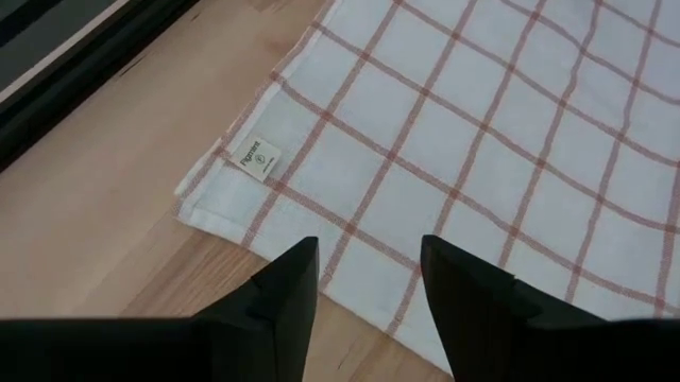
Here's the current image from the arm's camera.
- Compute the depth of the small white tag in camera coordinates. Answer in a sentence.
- The picture puts the small white tag at a depth of 10.1 inches.
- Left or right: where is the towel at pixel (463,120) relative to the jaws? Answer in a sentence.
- Measured against the claw, the towel lies right.
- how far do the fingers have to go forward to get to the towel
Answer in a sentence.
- The along-axis distance from the fingertips to the towel works out to 7.6 inches.
